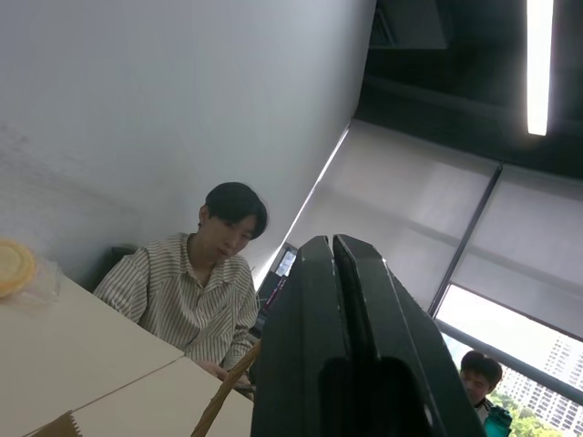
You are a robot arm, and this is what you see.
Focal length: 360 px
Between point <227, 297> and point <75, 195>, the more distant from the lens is point <227, 297>.
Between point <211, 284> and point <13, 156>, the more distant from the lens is point <211, 284>.
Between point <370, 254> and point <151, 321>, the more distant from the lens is point <151, 321>.
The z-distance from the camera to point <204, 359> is 101.4 cm.
